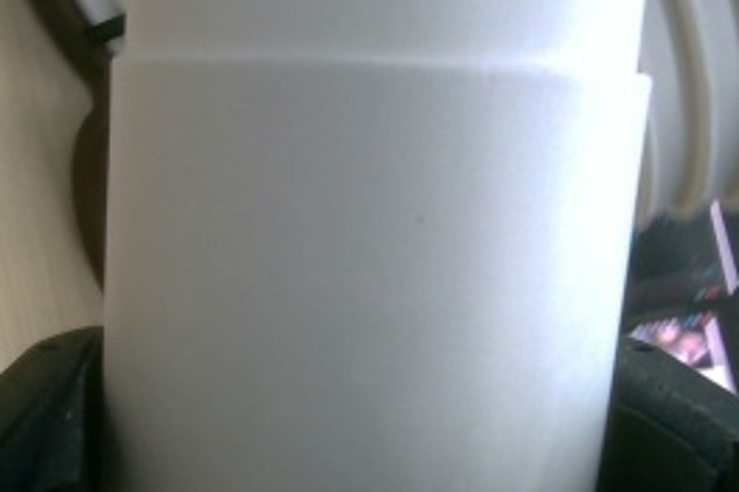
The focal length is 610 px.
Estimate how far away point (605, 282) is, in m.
0.07
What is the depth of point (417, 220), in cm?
5.8
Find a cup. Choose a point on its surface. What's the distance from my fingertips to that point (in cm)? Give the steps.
Where the fingertips would meet: at (328, 353), depth: about 11.2 cm
Cup: at (361, 361), depth: about 6.1 cm
Ahead = object depth - fingertip depth = 6.1 - 11.2 = -5.1 cm
Right of the fingertips: about -0.1 cm
Down from the fingertips: about -0.2 cm
Straight-line distance = sqrt(ahead^2 + right^2 + down^2) = sqrt((-5.1)^2 + (-0.1)^2 + (-0.2)^2) = 5.1 cm
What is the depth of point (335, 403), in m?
0.06
